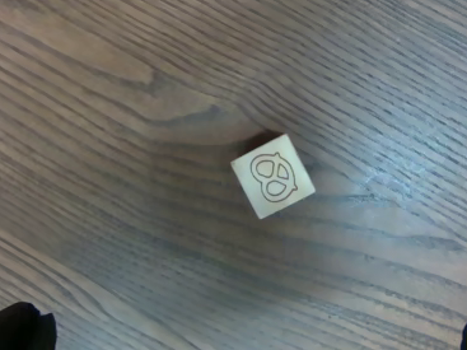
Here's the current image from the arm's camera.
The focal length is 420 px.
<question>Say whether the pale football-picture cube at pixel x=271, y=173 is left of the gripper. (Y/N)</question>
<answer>N</answer>
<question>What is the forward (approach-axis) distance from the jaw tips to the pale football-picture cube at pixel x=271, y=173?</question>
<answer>~102 mm</answer>
